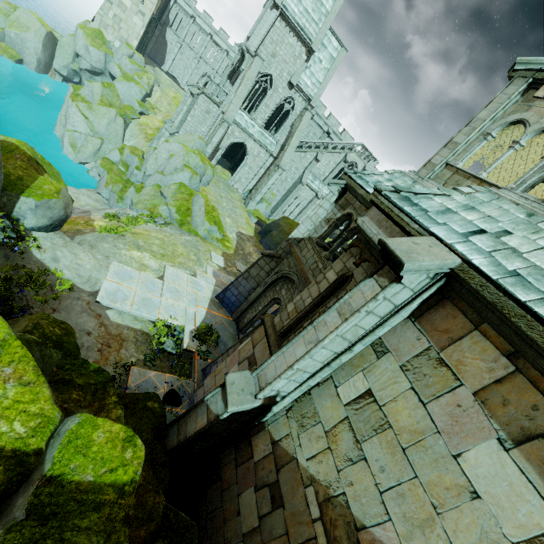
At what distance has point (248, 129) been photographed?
29.3m

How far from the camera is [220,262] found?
56.1 ft

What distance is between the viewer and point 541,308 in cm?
320

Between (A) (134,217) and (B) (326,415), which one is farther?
(A) (134,217)

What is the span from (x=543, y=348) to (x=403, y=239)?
2.15 metres

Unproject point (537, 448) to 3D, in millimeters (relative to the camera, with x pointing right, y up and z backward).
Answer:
(2926, -1943, -2996)

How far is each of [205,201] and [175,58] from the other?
51161 mm

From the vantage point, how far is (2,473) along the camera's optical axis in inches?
104

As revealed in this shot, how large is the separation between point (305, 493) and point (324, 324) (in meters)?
2.93

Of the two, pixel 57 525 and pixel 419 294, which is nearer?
pixel 57 525

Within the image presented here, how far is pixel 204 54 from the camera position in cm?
5338

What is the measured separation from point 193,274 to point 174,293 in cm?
252

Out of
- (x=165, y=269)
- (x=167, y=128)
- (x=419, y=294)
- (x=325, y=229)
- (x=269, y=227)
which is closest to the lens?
(x=419, y=294)

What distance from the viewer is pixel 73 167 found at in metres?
27.9

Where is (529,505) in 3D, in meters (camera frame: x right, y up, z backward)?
(2.73, -2.47, -2.88)

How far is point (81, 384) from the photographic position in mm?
4848

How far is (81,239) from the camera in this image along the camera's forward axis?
11062 mm

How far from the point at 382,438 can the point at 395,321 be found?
1.83 m

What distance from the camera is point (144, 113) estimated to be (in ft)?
117

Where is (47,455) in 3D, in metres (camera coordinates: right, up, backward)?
(-2.37, -1.93, -2.87)

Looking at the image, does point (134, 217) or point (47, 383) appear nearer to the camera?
point (47, 383)

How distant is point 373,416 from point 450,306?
2151 mm

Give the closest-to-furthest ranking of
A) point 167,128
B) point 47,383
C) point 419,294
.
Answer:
point 47,383
point 419,294
point 167,128
